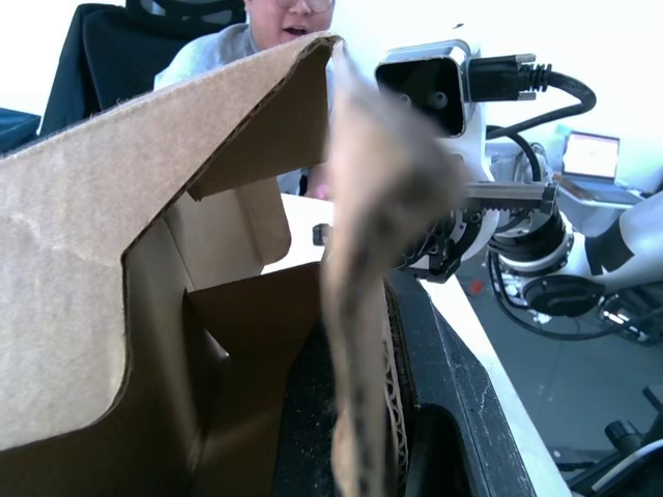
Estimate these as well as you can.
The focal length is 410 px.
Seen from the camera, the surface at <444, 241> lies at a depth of 9 inches.
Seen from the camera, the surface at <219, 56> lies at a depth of 31 inches.
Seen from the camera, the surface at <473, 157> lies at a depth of 8 inches.
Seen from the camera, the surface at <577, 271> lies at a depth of 13 inches.
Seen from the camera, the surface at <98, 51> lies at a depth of 32 inches.
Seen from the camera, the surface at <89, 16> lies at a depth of 32 inches.
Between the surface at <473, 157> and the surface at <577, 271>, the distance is 8 inches.
